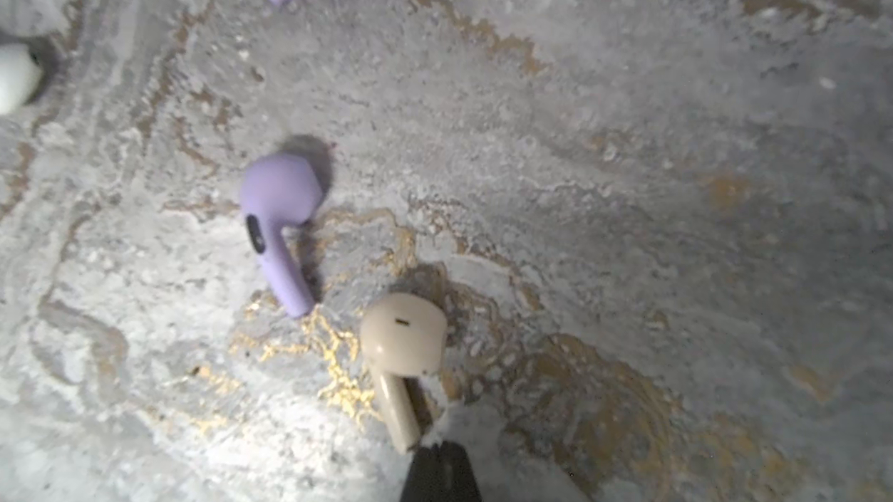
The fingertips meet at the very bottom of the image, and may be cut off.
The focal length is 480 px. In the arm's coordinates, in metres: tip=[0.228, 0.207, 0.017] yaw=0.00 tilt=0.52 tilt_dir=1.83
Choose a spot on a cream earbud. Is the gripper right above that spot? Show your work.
Cream earbud: at (404, 324)
Where the gripper would land: (440, 448)
Error right in the picture ~ -0.005 m
Error up in the picture ~ 0.027 m
Picture right, in the arm's axes = (cos(yaw), sin(yaw)) = (cos(0.00), sin(0.00)) = (1.000, 0.000)
Picture up, in the arm's axes = (-sin(yaw), cos(yaw)) = (0.000, 1.000)
Move = error right * picture right + error up * picture up = -0.005 * (1.000, 0.000) + 0.027 * (0.000, 1.000) = (-0.005, 0.027) m
Goal = tip + move = (0.228, 0.207) + (-0.005, 0.027) = (0.223, 0.234) m
Distance to move = sqrt((-0.005)**2 + 0.027**2) = 0.027 m
Lined up (within 0.02 m)? 0.027 >= 0.02, so no
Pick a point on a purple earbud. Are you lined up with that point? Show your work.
Purple earbud: at (281, 187)
Where the gripper would land: (440, 448)
Error right in the picture ~ -0.031 m
Error up in the picture ~ 0.053 m
Picture right, in the arm's axes = (cos(yaw), sin(yaw)) = (cos(0.00), sin(0.00)) = (1.000, 0.000)
Picture up, in the arm's axes = (-sin(yaw), cos(yaw)) = (0.000, 1.000)
Move = error right * picture right + error up * picture up = -0.031 * (1.000, 0.000) + 0.053 * (0.000, 1.000) = (-0.031, 0.053) m
Goal = tip + move = (0.228, 0.207) + (-0.031, 0.053) = (0.197, 0.260) m
Distance to move = sqrt((-0.031)**2 + 0.053**2) = 0.061 m
Lined up (within 0.02 m)? 0.061 >= 0.02, so no
